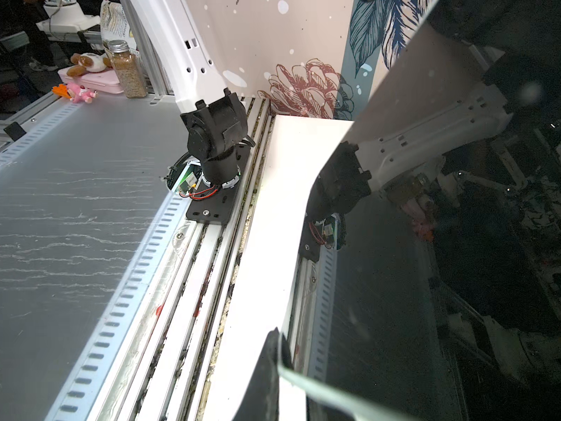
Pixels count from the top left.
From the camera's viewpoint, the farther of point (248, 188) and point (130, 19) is point (130, 19).
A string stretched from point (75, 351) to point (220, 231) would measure 21 cm.
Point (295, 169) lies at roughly 49 cm from the camera.
